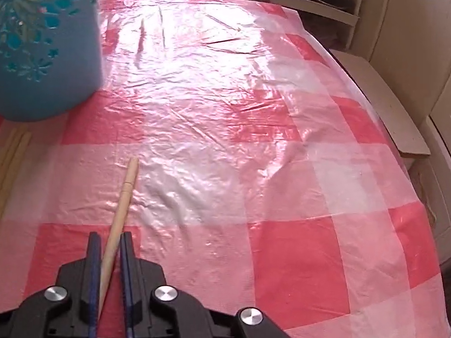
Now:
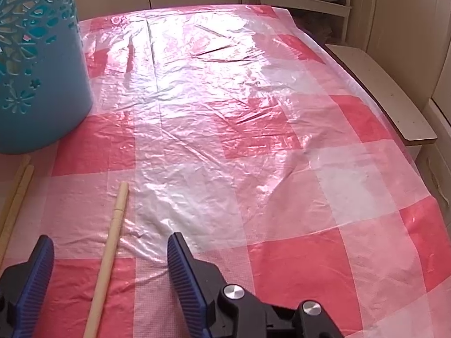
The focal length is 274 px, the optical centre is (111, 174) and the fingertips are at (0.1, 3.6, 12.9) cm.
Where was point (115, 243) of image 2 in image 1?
[124, 213]
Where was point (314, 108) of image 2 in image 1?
[315, 106]
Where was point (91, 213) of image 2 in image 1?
[99, 182]
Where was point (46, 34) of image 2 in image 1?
[70, 6]
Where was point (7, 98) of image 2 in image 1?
[24, 65]
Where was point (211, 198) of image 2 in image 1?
[215, 176]
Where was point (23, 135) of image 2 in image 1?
[34, 103]
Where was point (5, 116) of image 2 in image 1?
[18, 83]
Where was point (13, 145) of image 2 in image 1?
[23, 112]
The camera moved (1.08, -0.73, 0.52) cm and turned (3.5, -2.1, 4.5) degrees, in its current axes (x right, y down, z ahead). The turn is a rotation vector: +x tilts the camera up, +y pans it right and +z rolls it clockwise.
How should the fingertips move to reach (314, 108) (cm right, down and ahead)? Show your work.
Match in image 1: (315, 106)
Lens distortion: too large to triangulate
Estimated depth ≈ 16.0 cm
Right of the camera ≈ 15.3 cm
Down from the camera ≈ -5.0 cm
From the fingertips = (right, down, depth) - fingertips = (15.3, -5.0, 16.0) - (0.1, 3.6, 12.9) = (15.2, -8.6, 3.1) cm
Would the fingertips close on that exact spot? no
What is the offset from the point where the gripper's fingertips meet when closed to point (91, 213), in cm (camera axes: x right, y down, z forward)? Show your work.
Match in image 1: (99, 182)
Lens distortion: small
Corrected for the turn = (99, 182) rotated by (-3.5, 2.1, -4.5) degrees = (110, 199)
Shift in x = 110 - 91 = 19 px
Pixels from centre = 110 - 111 = -1 px
Depth = (focal length × move right - pixels from centre × move ahead) / shift = (274 × 1.08 - (-1) × 0.52) / 19 = (295.92 - (-0.52)) / 19 = 296.44 / 19 = 15.6 cm
Right of the camera = (x - centre x) × depth / focal length = (91 - 111) × 15.6 / 274 = -1.1 cm
Down from the camera = (y - centre y) × depth / focal length = (213 - 174) × 15.6 / 274 = 2.2 cm
From the fingertips = (right, down, depth) - fingertips = (-1.1, 2.2, 15.6) - (0.1, 3.6, 12.9) = (-1.2, -1.4, 2.7) cm
Would the fingertips close on that exact spot? no
